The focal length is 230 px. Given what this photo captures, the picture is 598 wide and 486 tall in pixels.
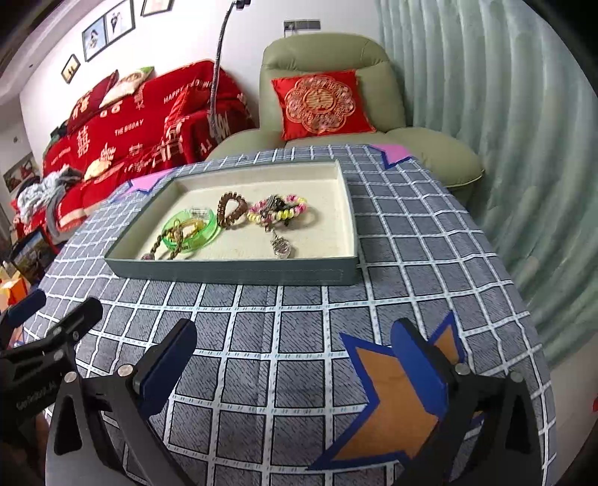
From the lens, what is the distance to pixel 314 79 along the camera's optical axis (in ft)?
2.725

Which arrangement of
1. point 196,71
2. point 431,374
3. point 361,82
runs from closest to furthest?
1. point 431,374
2. point 361,82
3. point 196,71

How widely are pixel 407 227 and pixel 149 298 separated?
0.305 meters

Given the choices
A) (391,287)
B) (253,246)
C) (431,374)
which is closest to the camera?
(431,374)

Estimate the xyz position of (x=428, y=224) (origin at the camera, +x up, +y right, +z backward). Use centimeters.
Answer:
(4.0, 17.3, -25.5)

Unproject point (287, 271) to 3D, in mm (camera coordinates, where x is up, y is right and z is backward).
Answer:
(-13, -5, -191)

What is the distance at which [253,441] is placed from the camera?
0.374 ft

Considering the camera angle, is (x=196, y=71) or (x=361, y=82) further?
(x=196, y=71)

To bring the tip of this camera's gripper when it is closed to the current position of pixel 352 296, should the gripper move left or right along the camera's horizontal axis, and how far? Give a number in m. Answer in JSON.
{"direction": "right", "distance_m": 0.050}

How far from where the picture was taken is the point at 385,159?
399 millimetres

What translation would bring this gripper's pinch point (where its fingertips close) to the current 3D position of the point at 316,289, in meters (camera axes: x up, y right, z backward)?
(0.006, 0.020, -0.073)

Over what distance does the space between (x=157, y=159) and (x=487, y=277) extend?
112.4 centimetres

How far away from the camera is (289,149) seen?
471 millimetres

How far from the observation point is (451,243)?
0.225 metres

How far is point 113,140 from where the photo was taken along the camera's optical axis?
1.222 m

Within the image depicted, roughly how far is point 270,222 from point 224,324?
0.133 m

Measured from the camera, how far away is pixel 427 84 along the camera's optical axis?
2.403 ft

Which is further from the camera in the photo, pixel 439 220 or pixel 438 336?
pixel 439 220

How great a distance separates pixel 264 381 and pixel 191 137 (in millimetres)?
932

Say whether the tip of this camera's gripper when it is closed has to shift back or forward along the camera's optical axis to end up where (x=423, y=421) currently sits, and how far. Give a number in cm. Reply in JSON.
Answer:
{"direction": "back", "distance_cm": 2.2}

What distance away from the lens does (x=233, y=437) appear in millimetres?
116

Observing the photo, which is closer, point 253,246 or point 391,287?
point 391,287

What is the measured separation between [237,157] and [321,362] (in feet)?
1.538

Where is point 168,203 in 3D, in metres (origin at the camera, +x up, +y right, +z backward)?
(0.090, -0.213, -0.347)

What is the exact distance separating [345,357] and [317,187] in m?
0.248

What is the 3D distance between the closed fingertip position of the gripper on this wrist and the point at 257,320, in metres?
0.065

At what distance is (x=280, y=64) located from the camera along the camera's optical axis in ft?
2.997
